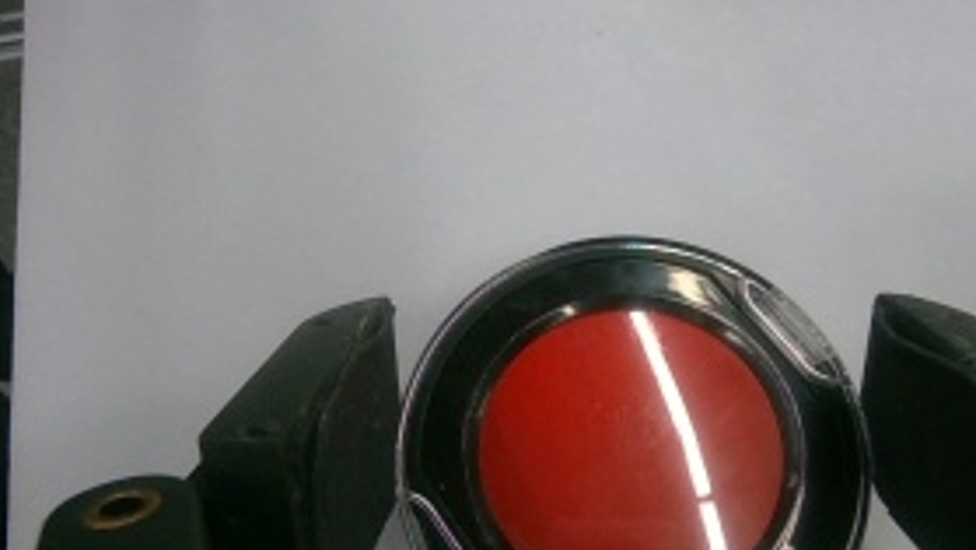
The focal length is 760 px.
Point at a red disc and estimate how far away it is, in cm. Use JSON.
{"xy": [631, 436], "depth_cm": 8.9}
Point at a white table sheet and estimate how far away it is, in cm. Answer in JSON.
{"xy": [970, 127], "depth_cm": 14.2}
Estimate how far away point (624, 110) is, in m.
0.141
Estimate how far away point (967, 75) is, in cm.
14.7
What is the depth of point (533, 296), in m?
0.094
